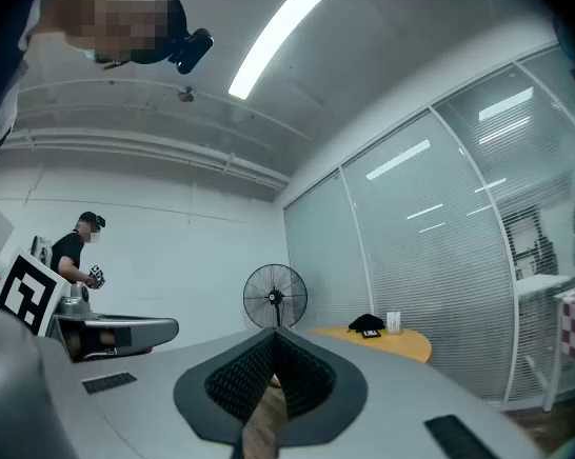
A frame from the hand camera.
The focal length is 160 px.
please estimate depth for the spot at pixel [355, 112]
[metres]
1.57 m

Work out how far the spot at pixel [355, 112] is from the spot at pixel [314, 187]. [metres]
1.01 m

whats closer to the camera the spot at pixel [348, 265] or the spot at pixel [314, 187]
The spot at pixel [348, 265]

